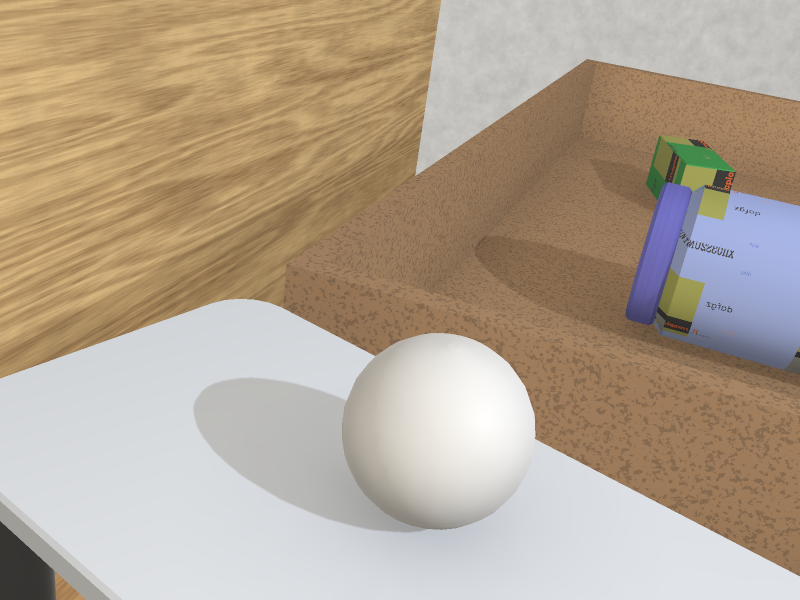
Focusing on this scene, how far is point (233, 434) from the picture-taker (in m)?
0.212

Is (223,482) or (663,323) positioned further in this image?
(663,323)

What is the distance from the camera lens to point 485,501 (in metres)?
0.174

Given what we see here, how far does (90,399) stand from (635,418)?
0.164 meters

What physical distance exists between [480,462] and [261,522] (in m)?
0.052

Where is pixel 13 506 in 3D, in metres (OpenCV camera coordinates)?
(-0.082, 0.044, 0.180)

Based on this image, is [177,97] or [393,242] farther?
[177,97]

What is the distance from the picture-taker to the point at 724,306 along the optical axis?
1.325ft

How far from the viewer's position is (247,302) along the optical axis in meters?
0.277

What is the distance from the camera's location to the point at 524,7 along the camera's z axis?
331.8 centimetres

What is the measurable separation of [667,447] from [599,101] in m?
0.601

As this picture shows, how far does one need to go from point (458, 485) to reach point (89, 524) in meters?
0.078

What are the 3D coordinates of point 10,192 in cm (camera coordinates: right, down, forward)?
(-20.4, -5.6, 44.4)

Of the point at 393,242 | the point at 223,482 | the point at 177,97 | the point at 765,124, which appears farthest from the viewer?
the point at 765,124

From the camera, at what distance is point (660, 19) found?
3.343 meters

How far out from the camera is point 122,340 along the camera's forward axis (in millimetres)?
246

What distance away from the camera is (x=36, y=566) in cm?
21.0

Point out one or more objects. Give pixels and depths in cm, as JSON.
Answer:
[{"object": "ball", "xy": [438, 431], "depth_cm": 16.7}]
